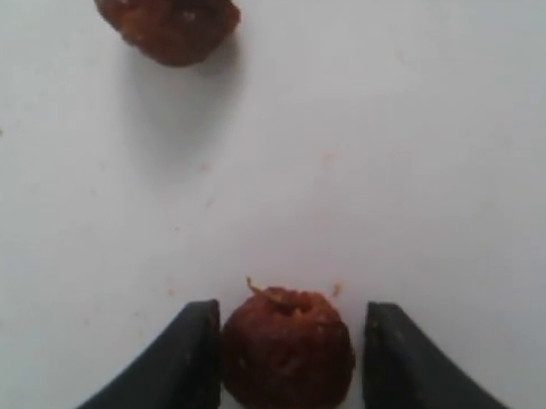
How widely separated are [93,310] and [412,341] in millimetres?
77

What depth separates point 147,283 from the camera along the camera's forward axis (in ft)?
0.432

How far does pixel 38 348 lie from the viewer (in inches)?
5.49

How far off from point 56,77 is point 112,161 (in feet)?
0.073

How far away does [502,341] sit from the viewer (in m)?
0.118

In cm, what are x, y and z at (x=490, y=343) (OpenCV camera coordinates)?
(4.6, 3.0, 11.9)

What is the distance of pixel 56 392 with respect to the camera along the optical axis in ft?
0.462

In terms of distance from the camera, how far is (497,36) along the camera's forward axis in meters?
0.109

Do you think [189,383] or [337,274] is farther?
[337,274]

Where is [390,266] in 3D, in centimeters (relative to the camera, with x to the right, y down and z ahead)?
(2.5, 1.3, 12.0)

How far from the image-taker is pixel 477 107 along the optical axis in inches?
4.41

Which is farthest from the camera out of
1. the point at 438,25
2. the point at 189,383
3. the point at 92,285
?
the point at 92,285

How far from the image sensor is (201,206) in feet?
0.414

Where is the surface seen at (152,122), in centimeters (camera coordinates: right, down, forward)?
(-2.7, -1.8, 12.5)

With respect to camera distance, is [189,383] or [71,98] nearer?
[189,383]

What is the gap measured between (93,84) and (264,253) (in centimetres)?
5.4

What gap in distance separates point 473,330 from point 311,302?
0.119 ft

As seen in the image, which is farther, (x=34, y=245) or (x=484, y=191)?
(x=34, y=245)

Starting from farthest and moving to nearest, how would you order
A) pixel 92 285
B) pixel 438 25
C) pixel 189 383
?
pixel 92 285 → pixel 438 25 → pixel 189 383

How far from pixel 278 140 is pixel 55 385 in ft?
0.268

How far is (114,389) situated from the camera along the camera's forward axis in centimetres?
8.3

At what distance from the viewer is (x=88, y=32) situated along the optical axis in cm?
12.5

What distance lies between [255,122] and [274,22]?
21 mm
